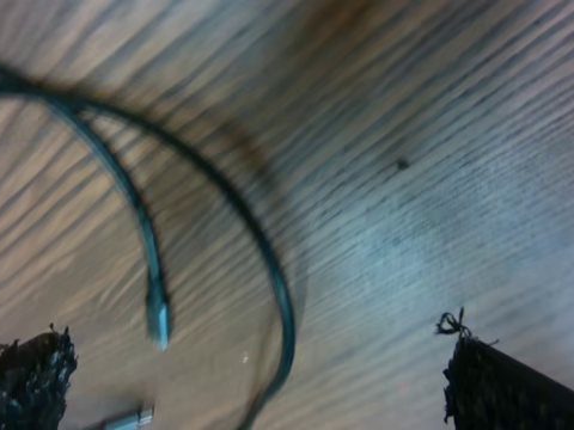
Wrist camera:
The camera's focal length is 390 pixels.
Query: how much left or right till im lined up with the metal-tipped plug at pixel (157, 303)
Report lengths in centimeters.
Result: 4.6 centimetres to the left
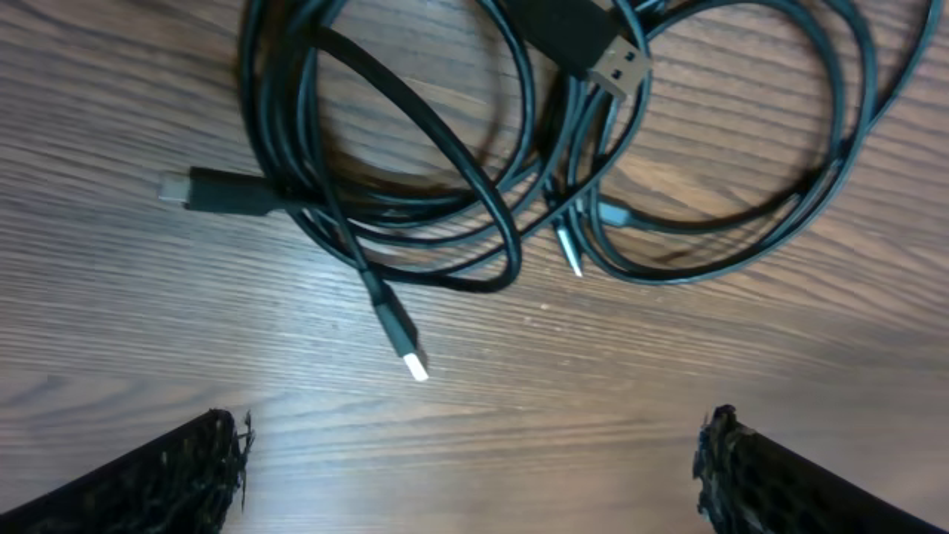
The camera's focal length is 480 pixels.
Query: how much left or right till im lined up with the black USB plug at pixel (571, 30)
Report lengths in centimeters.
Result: 2.6 centimetres to the right
